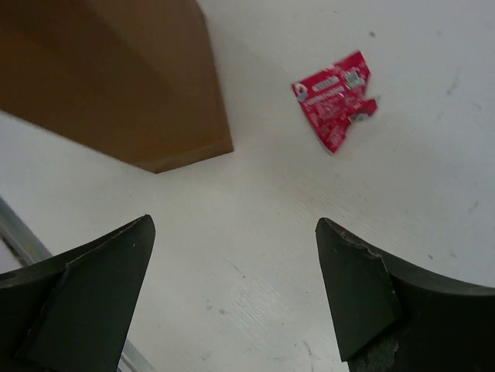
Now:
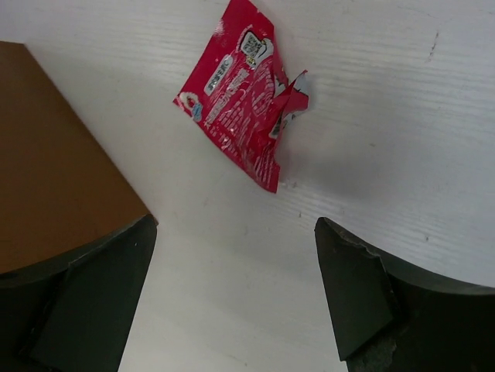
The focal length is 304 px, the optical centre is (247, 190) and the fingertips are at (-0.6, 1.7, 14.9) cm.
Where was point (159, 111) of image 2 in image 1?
[277, 86]
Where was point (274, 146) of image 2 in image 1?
[347, 125]
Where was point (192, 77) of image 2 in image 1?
[308, 78]
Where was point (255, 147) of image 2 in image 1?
[335, 123]
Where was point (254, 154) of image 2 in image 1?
[332, 126]
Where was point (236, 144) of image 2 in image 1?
[320, 120]
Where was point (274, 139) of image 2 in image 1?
[350, 121]
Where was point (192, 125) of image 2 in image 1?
[296, 101]
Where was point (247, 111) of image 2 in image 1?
[336, 106]
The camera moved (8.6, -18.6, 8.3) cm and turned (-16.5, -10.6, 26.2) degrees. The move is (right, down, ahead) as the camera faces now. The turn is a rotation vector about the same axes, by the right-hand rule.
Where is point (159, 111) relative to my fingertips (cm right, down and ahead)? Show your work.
Match in image 1: (277, 86)
Lens distortion: small
Without the rotation = (277, 86) rotated by (16.5, 10.6, -26.2) degrees = (262, -44)
Shift in y = -44 - 111 = -155 px
Pixels from centre = -44 - 190 = -234 px
Depth = (focal length * move down - pixels from centre * move ahead) / shift = (304 * (-18.6) - (-234) * 8.3) / (-155) = (-5654.4 - (-1942.2)) / (-155) = -3712.2 / (-155) = 23.9 cm
Right of the camera = (x - centre x) * depth / focal length = (159 - 247) * 23.9 / 304 = -6.9 cm
Down from the camera = (y - centre y) * depth / focal length = (111 - 190) * 23.9 / 304 = -6.2 cm
From the fingertips = (right, down, depth) - fingertips = (-6.9, -6.2, 23.9) - (-0.6, 1.7, 14.9) = (-6.3, -7.9, 9.0) cm
Is that point where the fingertips would close? no
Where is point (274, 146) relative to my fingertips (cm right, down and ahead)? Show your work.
Match in image 1: (347, 125)
Lens distortion: small
Without the rotation = (347, 125) rotated by (16.5, 10.6, -26.2) degrees = (360, -45)
Shift in y = -45 - 146 = -191 px
Pixels from centre = -45 - 190 = -235 px
Depth = (focal length * move down - pixels from centre * move ahead) / shift = (304 * (-18.6) - (-235) * 8.3) / (-191) = (-5654.4 - (-1950.5)) / (-191) = -3703.9 / (-191) = 19.4 cm
Right of the camera = (x - centre x) * depth / focal length = (274 - 247) * 19.4 / 304 = 1.7 cm
Down from the camera = (y - centre y) * depth / focal length = (146 - 190) * 19.4 / 304 = -2.8 cm
From the fingertips = (right, down, depth) - fingertips = (1.7, -2.8, 19.4) - (-0.6, 1.7, 14.9) = (2.3, -4.5, 4.5) cm
Is that point where the fingertips would close? no
